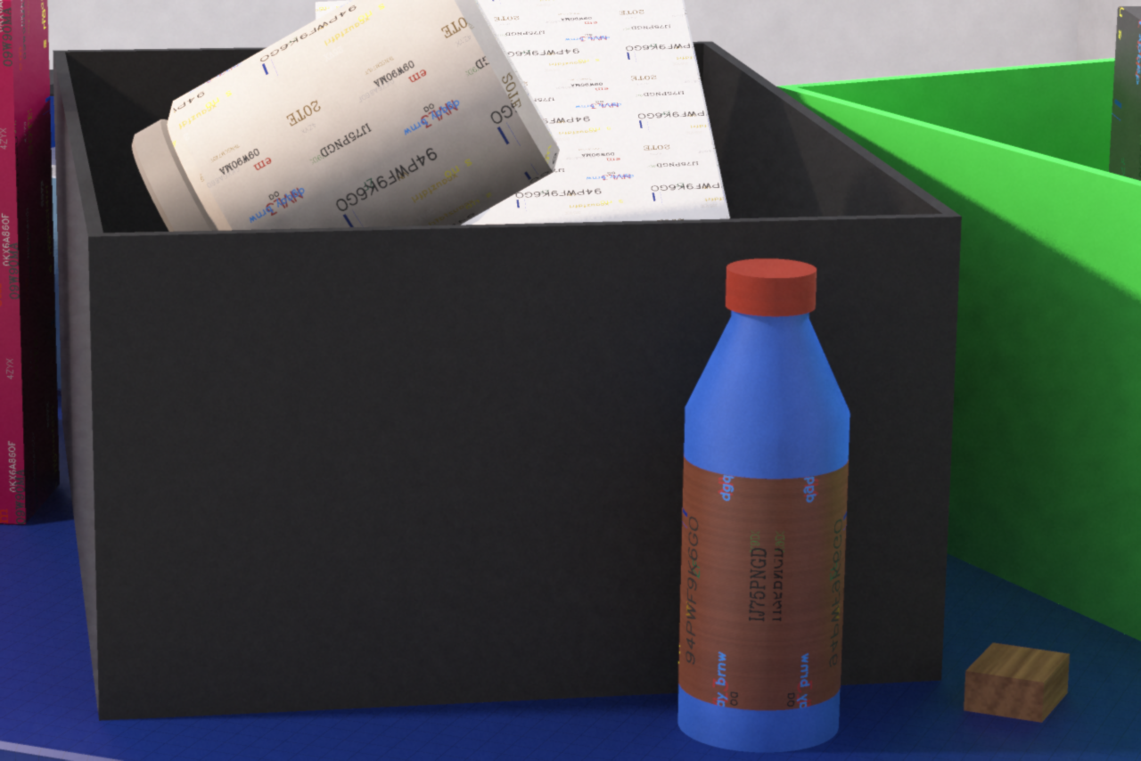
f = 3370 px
Prompt: If you measured straight from the spot at (982, 107) to the jar @ (353, 126) with a ruler, what would you get (centimetres)? No need to be exact. Tell me briefly.
Response: 41 centimetres or so.

Prompt: between the spot at (807, 203) and the bottle @ (764, 524) which is further from camera
Tell me briefly.
Response: The spot at (807, 203), I'd say.

Prompt: Compare the spot at (587, 198) with the spot at (702, 483): which one is closer to the camera? Tell me briefly.
Response: Looks like the spot at (702, 483).

Prompt: What's the camera depth reading for the block @ (1016, 682) (centimetres)? No need to be exact. Tell me briefly.
Response: The block @ (1016, 682) sits about 117 centimetres away.

